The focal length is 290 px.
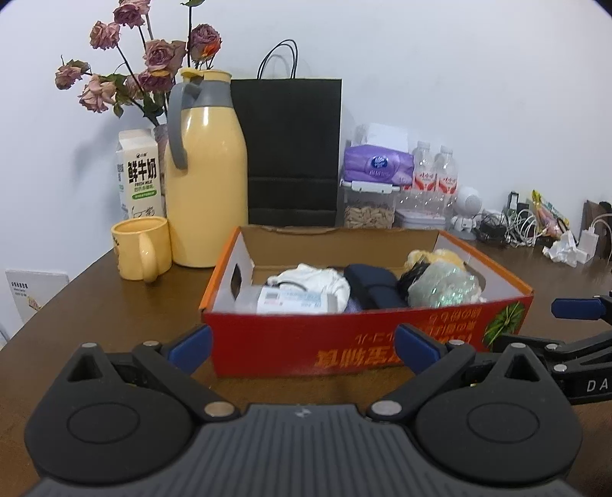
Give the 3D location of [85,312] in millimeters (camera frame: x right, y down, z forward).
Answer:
(-289, 75, 290)

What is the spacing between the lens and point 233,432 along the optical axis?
5.1 centimetres

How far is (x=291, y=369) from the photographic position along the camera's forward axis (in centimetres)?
22.6

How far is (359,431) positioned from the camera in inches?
2.03

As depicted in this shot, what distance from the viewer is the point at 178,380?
0.069 metres

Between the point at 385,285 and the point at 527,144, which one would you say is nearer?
the point at 385,285

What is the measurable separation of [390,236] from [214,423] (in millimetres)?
415

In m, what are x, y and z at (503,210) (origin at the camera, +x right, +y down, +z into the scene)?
(0.605, -0.136, 0.708)

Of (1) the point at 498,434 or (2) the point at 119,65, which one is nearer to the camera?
(1) the point at 498,434

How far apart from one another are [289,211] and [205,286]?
0.245 meters

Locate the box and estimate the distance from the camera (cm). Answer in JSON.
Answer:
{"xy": [367, 344], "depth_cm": 22.1}

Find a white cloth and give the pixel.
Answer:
(318, 285)

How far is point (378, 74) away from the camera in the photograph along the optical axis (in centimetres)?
56.0

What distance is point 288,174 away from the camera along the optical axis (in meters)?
0.537

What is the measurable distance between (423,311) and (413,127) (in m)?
0.562

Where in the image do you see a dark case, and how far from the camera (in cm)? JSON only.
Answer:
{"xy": [373, 289], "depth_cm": 29.5}

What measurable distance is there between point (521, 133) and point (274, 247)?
0.808 metres

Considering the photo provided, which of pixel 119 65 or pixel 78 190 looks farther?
pixel 78 190

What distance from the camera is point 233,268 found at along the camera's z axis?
313 mm

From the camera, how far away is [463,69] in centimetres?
55.0
